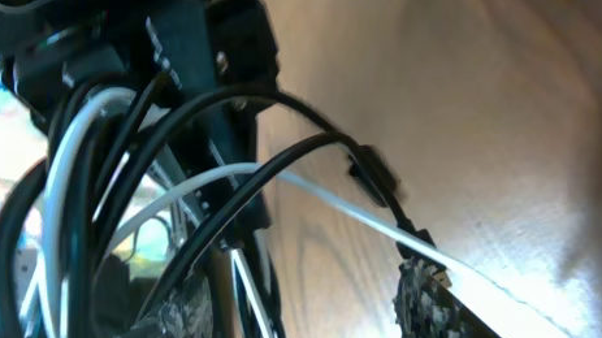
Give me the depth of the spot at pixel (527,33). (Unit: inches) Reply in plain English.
The estimated depth of the spot at pixel (527,33) from the camera is 9.3 in.
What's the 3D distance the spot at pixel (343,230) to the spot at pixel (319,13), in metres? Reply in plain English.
In the real scene, the spot at pixel (343,230) and the spot at pixel (319,13) are separated by 0.218 m, point to point.
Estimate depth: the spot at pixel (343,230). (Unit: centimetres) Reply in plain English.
The estimated depth of the spot at pixel (343,230) from the camera is 33.1 cm.
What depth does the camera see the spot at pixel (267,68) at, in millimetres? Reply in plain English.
The spot at pixel (267,68) appears at a camera distance of 187 mm.
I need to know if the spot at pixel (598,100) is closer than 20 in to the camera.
yep
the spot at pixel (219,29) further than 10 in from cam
nope
